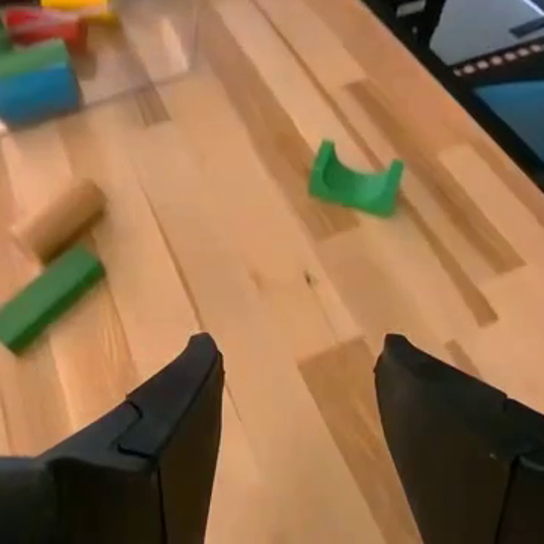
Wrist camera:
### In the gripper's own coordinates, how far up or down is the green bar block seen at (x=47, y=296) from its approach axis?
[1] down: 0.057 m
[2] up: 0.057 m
1

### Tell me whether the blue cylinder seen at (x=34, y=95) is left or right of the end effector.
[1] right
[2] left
2

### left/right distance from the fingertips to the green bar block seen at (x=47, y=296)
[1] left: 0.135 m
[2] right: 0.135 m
1

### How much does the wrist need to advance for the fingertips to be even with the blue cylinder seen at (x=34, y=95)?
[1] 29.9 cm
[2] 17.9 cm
1

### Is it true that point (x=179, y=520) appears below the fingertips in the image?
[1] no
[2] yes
2

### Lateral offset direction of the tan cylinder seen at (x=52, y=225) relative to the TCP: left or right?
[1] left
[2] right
1

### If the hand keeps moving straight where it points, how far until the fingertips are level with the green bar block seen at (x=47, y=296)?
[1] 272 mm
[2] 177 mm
2

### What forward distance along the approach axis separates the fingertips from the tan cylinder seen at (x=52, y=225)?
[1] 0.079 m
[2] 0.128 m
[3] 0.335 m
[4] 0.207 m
4

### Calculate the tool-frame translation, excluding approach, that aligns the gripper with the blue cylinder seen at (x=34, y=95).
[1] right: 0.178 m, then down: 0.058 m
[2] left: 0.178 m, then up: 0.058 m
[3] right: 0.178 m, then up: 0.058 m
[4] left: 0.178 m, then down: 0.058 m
2

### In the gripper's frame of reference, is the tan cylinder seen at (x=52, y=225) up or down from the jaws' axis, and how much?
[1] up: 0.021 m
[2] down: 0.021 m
2

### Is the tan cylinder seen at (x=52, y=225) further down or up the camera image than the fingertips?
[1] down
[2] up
2

